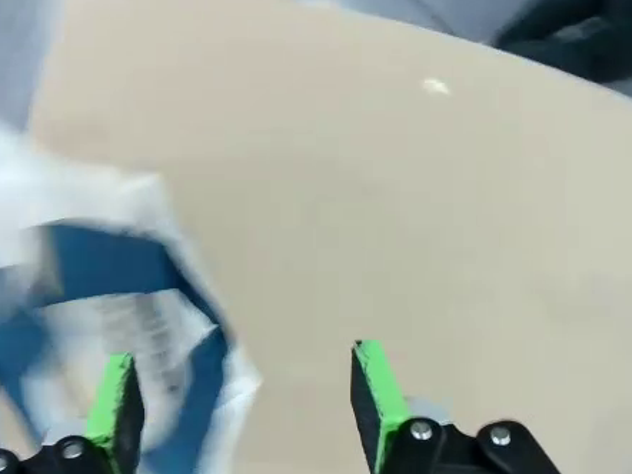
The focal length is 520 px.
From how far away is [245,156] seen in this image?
20.55 inches

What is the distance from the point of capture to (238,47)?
0.515 m

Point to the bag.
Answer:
[86,297]

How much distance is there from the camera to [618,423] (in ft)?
2.063

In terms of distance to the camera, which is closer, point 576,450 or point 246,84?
point 246,84

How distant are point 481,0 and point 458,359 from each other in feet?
4.712

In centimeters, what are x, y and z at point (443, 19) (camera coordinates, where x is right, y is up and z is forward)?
(42.7, 70.4, 155.7)

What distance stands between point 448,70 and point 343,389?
1.226 ft

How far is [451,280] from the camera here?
56.8 centimetres

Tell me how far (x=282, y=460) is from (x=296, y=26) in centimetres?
47.3

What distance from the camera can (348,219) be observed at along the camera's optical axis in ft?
1.786

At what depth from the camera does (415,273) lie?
0.560m

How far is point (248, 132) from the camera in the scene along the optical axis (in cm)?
52.2

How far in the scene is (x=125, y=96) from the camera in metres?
0.495

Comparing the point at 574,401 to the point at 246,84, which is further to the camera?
the point at 574,401

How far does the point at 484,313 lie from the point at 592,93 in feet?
1.063

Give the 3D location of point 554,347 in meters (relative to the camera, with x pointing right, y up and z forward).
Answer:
(0.302, -0.138, 0.599)
